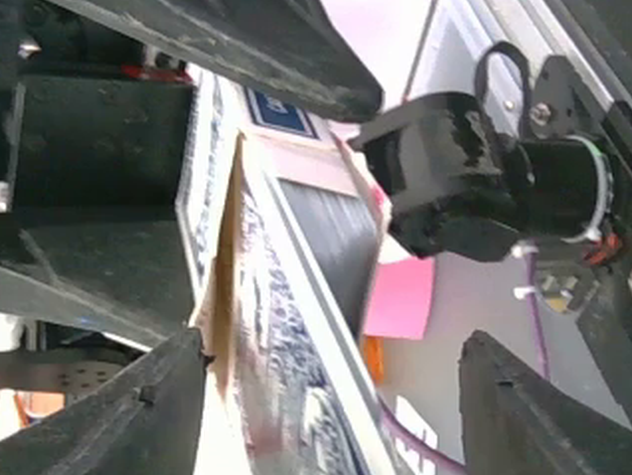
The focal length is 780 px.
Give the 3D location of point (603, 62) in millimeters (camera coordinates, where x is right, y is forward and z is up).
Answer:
(176, 472, 107)

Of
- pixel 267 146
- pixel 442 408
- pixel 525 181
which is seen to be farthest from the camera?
pixel 442 408

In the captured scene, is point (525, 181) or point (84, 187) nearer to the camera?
point (84, 187)

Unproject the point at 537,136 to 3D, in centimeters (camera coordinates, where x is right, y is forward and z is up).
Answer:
(15.4, 53.9, 7.0)

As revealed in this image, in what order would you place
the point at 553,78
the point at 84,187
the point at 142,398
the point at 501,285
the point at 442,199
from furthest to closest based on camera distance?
the point at 501,285, the point at 553,78, the point at 442,199, the point at 84,187, the point at 142,398

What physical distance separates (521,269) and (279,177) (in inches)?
19.04

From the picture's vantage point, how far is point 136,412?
0.101 meters

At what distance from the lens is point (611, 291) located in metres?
0.468

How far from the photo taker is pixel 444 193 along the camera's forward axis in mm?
406

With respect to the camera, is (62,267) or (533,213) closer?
(62,267)

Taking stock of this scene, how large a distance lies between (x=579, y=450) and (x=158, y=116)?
0.528 ft

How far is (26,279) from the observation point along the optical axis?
0.190m

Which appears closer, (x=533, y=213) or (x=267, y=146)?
(x=267, y=146)

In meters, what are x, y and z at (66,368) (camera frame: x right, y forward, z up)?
(-0.157, 0.492, -0.083)

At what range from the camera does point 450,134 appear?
418 millimetres

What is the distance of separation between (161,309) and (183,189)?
0.156 feet

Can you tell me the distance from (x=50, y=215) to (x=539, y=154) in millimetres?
311

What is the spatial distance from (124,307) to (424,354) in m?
0.612

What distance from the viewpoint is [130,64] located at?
0.720 ft

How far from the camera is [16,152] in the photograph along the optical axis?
20.7 centimetres

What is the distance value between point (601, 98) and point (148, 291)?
1.208ft

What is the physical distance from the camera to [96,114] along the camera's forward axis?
0.689 feet

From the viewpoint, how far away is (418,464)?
2.601ft
